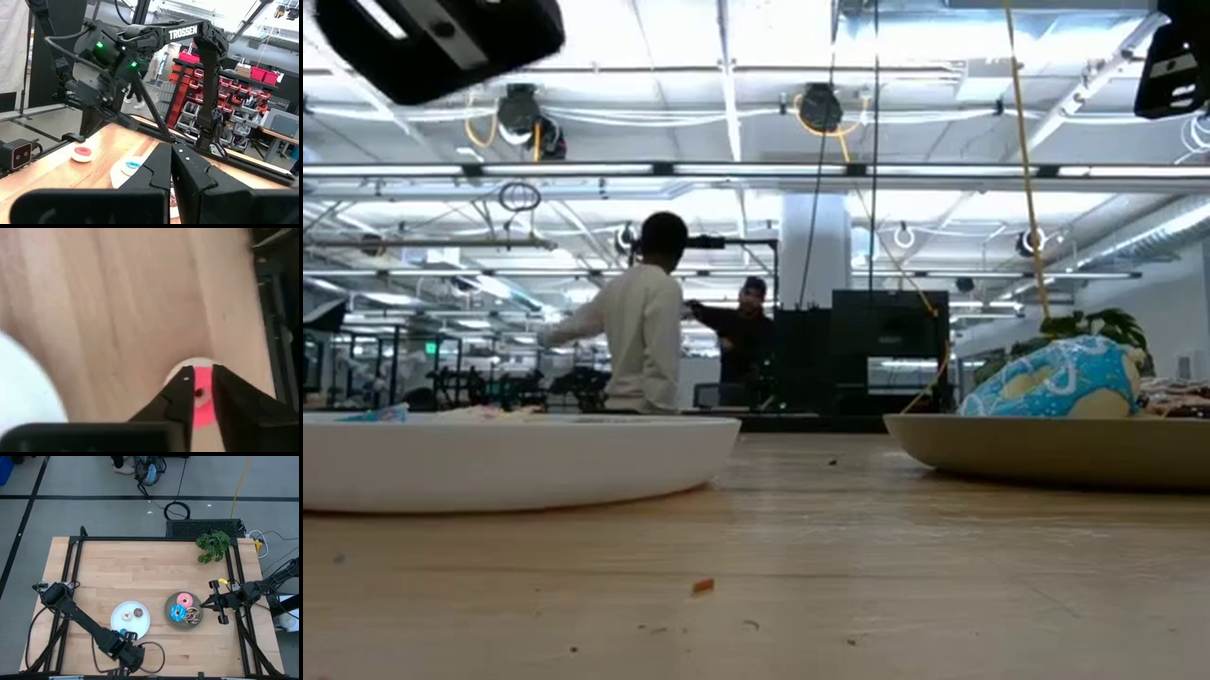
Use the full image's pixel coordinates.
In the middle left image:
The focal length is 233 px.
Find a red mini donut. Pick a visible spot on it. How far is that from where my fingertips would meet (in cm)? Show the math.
Where the fingertips would meet: pixel (201, 371), depth ~ 11.0 cm
Red mini donut: pixel (200, 405), depth ~ 17.1 cm
Ahead = object depth - fingertip depth = 17.1 - 11.0 = 6.1 cm
Right of the fingertips ~ 0.5 cm
Down from the fingertips ~ 3.6 cm
Total distance = sqrt(ahead**2 + right**2 + down**2) = sqrt(6.1**2 + 0.5**2 + 3.6**2) = 7.1 cm
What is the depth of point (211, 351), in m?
0.186
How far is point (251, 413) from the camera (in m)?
0.063
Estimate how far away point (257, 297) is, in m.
0.190
